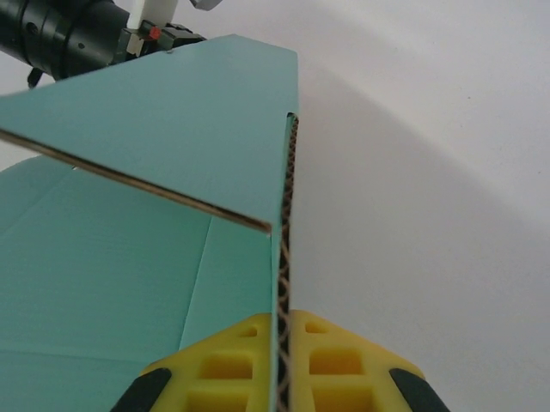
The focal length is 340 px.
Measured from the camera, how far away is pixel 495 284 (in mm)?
208

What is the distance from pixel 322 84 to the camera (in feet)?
0.978

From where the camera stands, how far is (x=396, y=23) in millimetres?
321

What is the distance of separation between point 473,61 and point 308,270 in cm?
23.5

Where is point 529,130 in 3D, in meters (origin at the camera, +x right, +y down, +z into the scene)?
(0.193, -0.058, 0.253)

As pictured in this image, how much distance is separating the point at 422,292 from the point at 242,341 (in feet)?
0.560

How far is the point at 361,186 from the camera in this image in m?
0.249

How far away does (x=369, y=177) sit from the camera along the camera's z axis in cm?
25.2

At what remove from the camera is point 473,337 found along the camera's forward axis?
197 millimetres

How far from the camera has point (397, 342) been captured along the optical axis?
20.1cm

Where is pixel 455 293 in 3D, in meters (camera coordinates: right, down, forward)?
(0.112, 0.056, 0.209)

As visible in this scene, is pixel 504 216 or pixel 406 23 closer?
pixel 504 216

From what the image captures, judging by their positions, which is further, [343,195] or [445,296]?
[343,195]

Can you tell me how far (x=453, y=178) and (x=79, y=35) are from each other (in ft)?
0.831

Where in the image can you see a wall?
[181,120]

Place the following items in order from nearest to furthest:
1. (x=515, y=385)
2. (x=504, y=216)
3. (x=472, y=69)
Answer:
(x=515, y=385), (x=504, y=216), (x=472, y=69)

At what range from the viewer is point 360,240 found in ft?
0.759

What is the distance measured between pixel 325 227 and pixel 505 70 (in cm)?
21.0
